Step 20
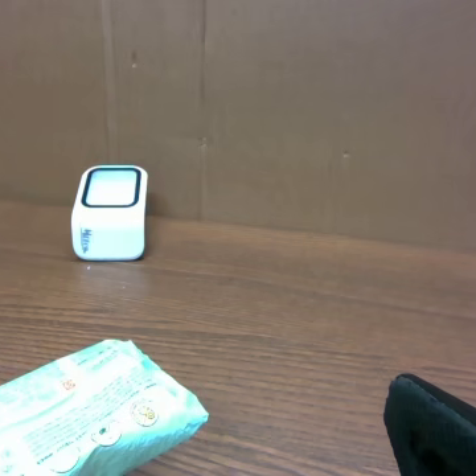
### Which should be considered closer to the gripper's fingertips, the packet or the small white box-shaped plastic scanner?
packet

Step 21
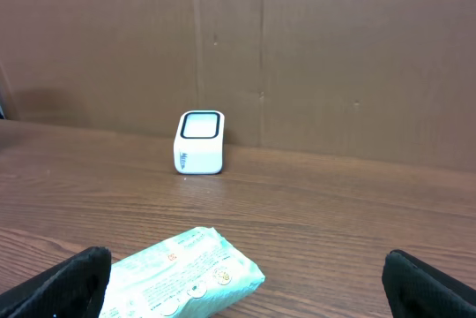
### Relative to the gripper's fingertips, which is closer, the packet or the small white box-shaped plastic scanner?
packet

